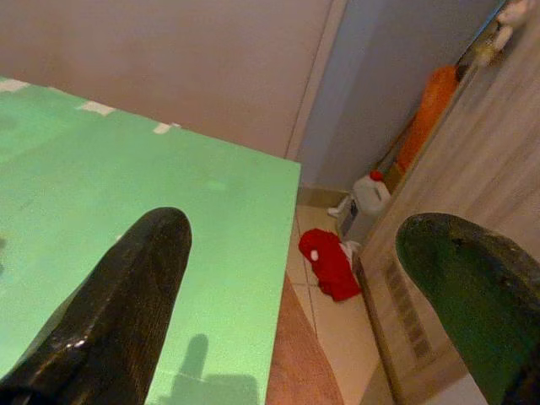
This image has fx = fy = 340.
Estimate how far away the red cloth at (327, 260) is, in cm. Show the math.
True size ≈ 23.8 cm
Edges: (312, 230), (346, 298)
Size in the image = √((346 - 312)² + (298 - 230)²) = 76 px
Depth = focal length · true size / size in the image = 340 · 23.8 / 76 = 106.5 cm
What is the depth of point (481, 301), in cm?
7.2
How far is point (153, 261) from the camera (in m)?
0.08
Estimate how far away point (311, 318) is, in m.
0.95
